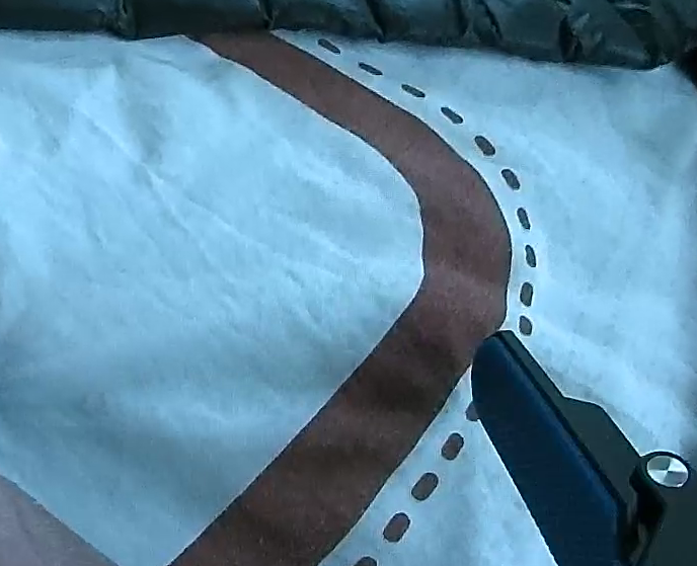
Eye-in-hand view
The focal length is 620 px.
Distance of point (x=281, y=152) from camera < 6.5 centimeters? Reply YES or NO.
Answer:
NO.
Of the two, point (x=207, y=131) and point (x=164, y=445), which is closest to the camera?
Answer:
Point (x=164, y=445).
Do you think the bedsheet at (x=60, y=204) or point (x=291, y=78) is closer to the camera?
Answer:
The bedsheet at (x=60, y=204).
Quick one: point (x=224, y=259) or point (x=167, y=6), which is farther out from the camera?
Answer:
Point (x=167, y=6).
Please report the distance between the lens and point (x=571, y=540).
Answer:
About 8 centimeters.
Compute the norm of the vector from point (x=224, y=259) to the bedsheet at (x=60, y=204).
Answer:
About 3 centimeters.
